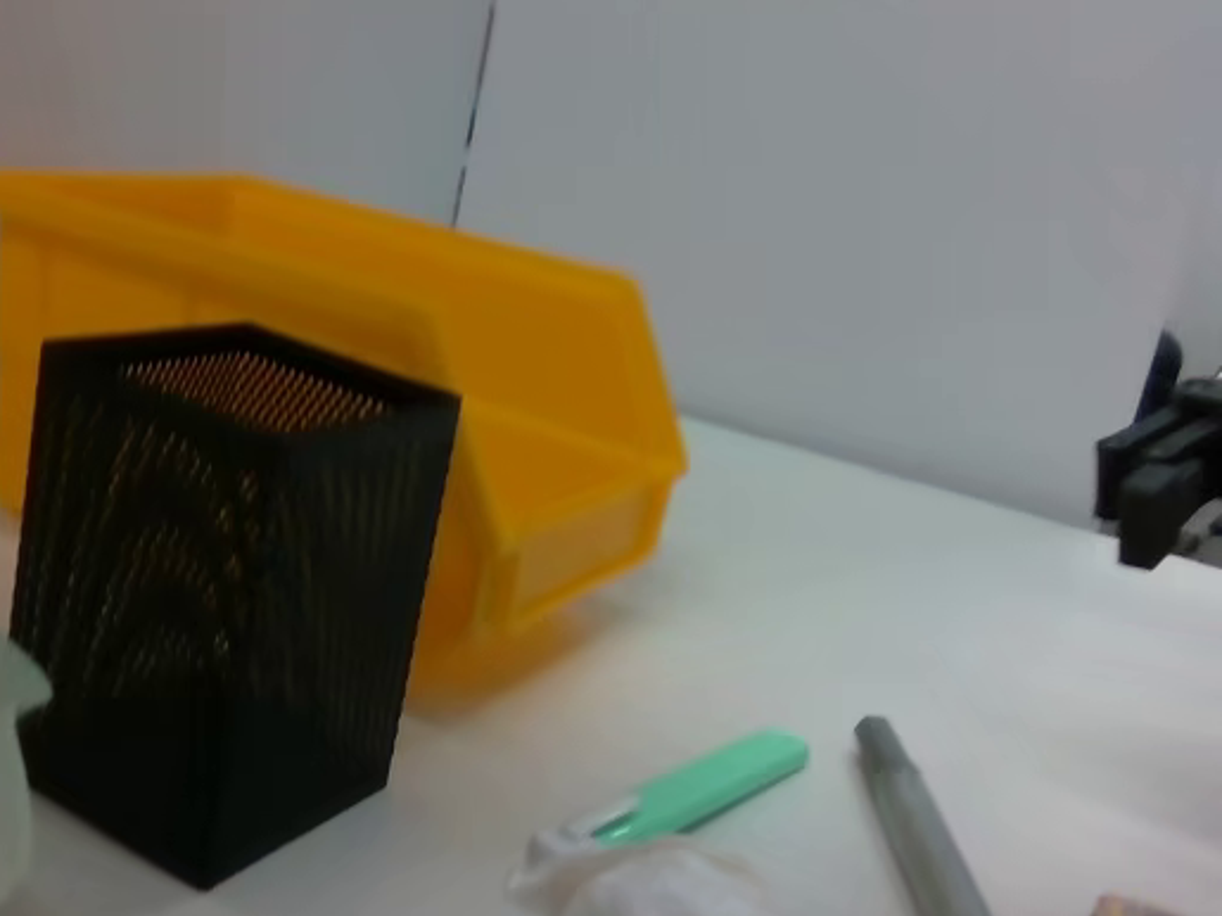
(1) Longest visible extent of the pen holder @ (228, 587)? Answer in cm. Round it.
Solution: 14 centimetres
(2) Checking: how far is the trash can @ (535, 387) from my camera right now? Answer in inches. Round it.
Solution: 20 inches
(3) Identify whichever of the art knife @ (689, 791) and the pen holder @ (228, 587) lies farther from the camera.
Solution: the art knife
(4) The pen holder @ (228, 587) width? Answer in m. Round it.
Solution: 0.10 metres
